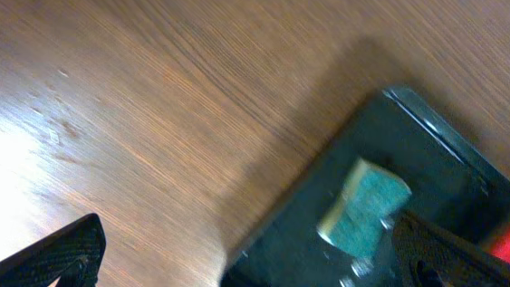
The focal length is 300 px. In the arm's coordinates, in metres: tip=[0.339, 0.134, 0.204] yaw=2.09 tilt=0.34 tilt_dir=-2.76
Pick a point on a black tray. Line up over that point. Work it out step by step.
Black tray: at (449, 160)
Spot straight below the gripper: (240, 131)
Error right in the image ~ 0.228 m
Error up in the image ~ -0.030 m
Image right, in the arm's axes = (cos(yaw), sin(yaw)) = (cos(2.09), sin(2.09)) = (-0.496, 0.868)
Image up, in the arm's axes = (-sin(yaw), cos(yaw)) = (-0.868, -0.496)
Move = error right * image right + error up * image up = 0.228 * (-0.496, 0.868) + (-0.030) * (-0.868, -0.496) = (-0.087, 0.213) m
Target = tip + move = (0.339, 0.134) + (-0.087, 0.213) = (0.252, 0.347) m
Distance to move = sqrt((-0.087)**2 + 0.213**2) = 0.230 m
Lined up already (within 0.02 m)? 0.230 >= 0.02, so no
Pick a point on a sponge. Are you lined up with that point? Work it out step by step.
Sponge: at (368, 207)
Spot straight below the gripper: (240, 131)
Error right in the image ~ 0.131 m
Error up in the image ~ -0.075 m
Image right, in the arm's axes = (cos(yaw), sin(yaw)) = (cos(2.09), sin(2.09)) = (-0.496, 0.868)
Image up, in the arm's axes = (-sin(yaw), cos(yaw)) = (-0.868, -0.496)
Move = error right * image right + error up * image up = 0.131 * (-0.496, 0.868) + (-0.075) * (-0.868, -0.496) = (0.000, 0.151) m
Target = tip + move = (0.339, 0.134) + (0.000, 0.151) = (0.339, 0.285) m
Distance to move = sqrt(0.000**2 + 0.151**2) = 0.151 m
Lined up (within 0.02 m)? 0.151 >= 0.02, so no
